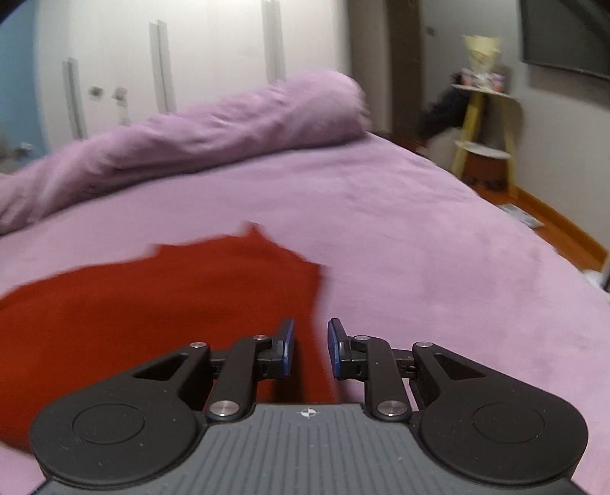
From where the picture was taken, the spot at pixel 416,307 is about 21.7 cm away.
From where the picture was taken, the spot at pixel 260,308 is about 19.8 cm away.
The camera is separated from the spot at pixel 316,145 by 68.8 cm.
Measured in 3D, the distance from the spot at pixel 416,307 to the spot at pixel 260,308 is 12.3 cm.
